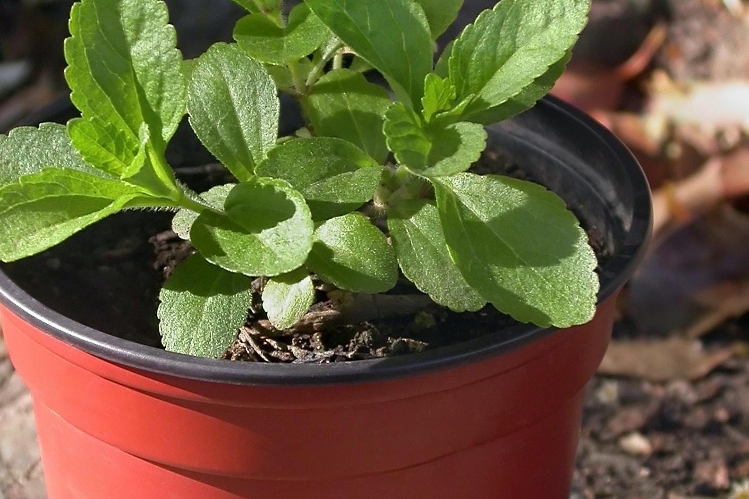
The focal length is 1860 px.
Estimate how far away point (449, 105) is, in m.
0.345
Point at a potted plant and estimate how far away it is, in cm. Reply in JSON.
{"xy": [334, 216], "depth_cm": 34.8}
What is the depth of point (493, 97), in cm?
34.1
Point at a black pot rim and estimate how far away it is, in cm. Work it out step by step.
Pixel: (341, 367)
Edges: (25, 320), (640, 255)
Apparent size = √((640 − 25)² + (320 − 255)²) = 618 px
True size ≈ 11.3 cm
Depth = focal length × true size ÷ apparent size = 1860 × 11.3 ÷ 618 = 34.0 cm
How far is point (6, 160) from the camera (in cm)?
35.3
